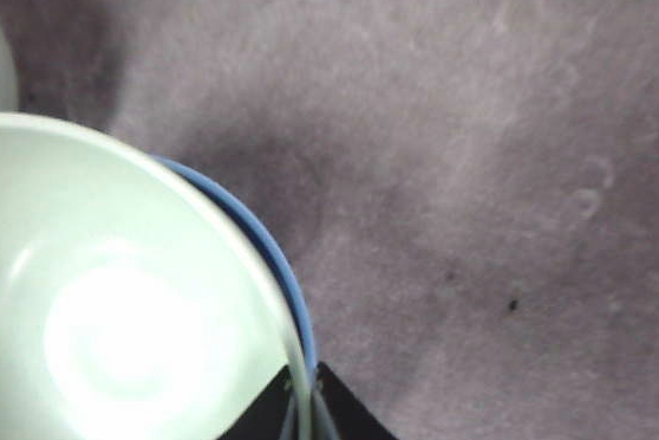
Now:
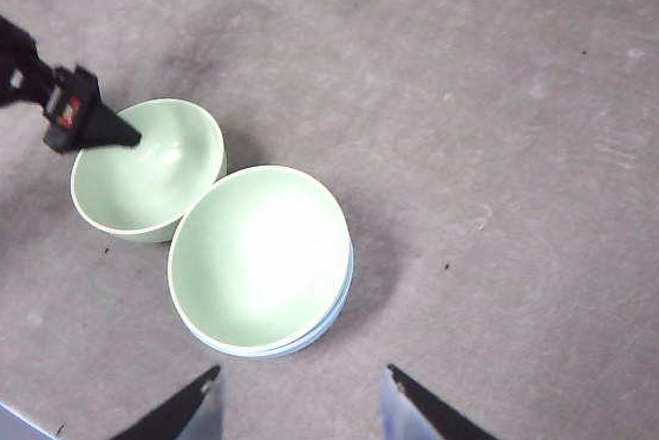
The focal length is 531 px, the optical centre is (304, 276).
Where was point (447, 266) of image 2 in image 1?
[512, 305]
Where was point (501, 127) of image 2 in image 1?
out of view
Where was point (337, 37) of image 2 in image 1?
out of view
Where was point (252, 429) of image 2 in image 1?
out of view
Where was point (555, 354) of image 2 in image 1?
out of view
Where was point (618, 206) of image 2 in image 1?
out of view
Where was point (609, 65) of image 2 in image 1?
out of view
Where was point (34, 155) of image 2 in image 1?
out of view
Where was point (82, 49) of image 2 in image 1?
out of view
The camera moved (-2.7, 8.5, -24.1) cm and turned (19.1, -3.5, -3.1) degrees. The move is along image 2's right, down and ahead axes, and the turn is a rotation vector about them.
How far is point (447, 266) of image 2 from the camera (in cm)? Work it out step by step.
Same point in image 1: (512, 305)
Lens distortion: small
Corrected for the turn = (512, 305) rotated by (-19.1, 3.5, 3.1) degrees = (563, 511)
Shift in y = 511 - 266 = 245 px
Pixels from centre = 511 - 276 = 235 px
Depth = (focal length × move down - pixels from centre × move ahead) / shift = (531 × 8.5 - 235 × (-24.1)) / 245 = (4513.5 - (-5663.5)) / 245 = 10177 / 245 = 41.5 cm
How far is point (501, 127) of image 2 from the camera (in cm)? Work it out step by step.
Same point in image 1: out of view, so can't triangulate
Depth ≈ 45.6 cm
